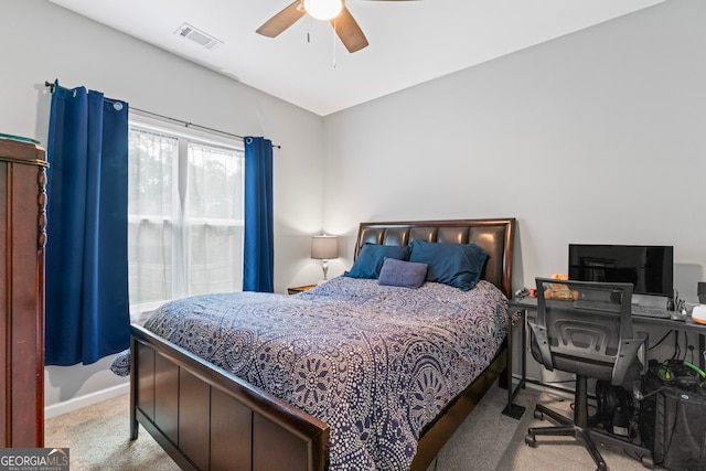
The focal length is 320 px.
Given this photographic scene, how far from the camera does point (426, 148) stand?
11.5 feet

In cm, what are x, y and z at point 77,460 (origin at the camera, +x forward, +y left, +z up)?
(183, 158, -130)

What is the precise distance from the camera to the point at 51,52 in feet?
7.64

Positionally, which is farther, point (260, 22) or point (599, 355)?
point (260, 22)

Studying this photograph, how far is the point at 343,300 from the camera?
239cm

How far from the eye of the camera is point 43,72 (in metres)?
2.30

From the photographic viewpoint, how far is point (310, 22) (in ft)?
8.19

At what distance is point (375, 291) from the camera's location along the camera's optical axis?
103 inches

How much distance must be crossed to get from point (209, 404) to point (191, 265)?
6.60ft

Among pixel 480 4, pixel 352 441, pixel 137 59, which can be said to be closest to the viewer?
pixel 352 441

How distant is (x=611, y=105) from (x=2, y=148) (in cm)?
338

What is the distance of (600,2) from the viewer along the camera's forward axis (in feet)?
7.51

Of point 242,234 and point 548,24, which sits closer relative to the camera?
point 548,24

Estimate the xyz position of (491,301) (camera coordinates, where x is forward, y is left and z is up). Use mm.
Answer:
(2471, -1075, -514)

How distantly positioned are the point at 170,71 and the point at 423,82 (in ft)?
8.29

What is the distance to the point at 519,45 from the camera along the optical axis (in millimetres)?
2816

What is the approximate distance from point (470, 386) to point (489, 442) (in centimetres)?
42

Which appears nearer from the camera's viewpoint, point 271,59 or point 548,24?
point 548,24

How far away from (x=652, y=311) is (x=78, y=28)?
14.7 ft

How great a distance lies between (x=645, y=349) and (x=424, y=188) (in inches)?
88.1

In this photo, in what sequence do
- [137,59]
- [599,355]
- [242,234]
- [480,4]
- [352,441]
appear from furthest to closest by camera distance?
[242,234]
[137,59]
[480,4]
[599,355]
[352,441]

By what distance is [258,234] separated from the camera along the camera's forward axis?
11.6 ft

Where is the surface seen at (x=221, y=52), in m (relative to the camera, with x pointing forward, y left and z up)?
(2.92, 1.21, 1.68)
